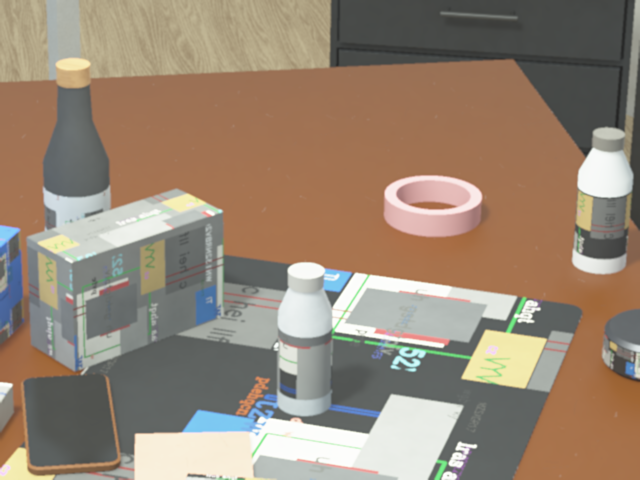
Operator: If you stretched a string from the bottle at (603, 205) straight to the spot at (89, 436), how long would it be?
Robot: 2 feet
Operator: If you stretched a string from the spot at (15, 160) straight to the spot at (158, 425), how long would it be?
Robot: 2 feet
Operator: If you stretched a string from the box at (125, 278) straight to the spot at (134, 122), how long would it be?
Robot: 2 feet
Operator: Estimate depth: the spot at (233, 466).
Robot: 6 feet
